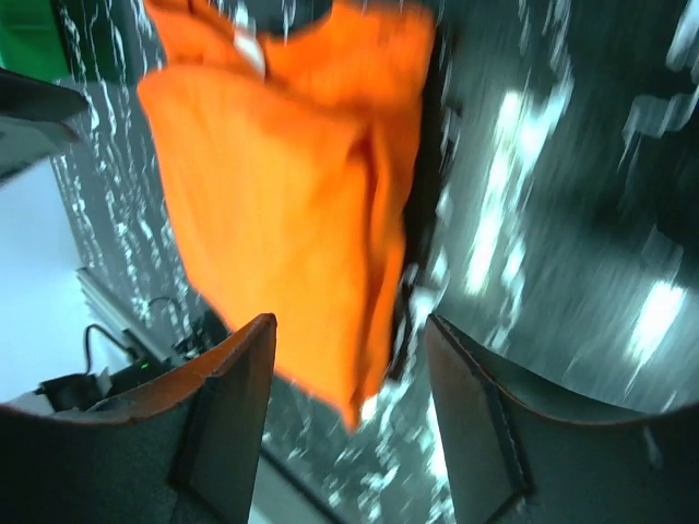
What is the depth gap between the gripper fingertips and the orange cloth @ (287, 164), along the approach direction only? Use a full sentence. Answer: The axial distance from the jaws to the orange cloth @ (287, 164) is 7.9cm.
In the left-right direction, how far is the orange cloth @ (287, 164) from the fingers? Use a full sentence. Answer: The lateral move that lines the hand up with the orange cloth @ (287, 164) is 2.8cm left.
